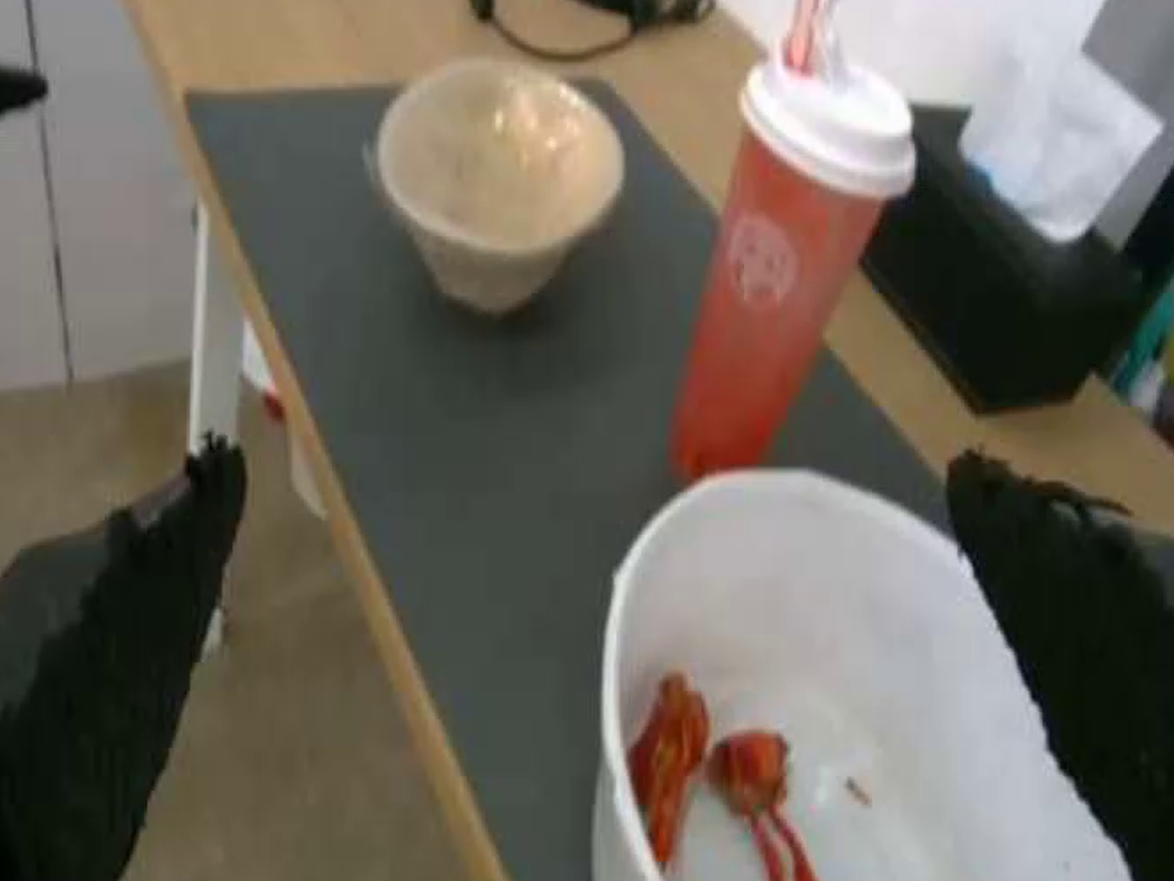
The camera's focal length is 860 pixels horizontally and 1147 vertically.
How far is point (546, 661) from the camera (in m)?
0.432
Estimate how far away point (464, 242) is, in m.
0.487
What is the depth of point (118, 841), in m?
0.089
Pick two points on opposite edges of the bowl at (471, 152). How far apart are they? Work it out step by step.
Physical size ≈ 14.9 cm
Edge pixels: (407, 88), (571, 251)
Apparent size = sqrt((571 - 407)^2 + (251 - 88)^2) = 231 px
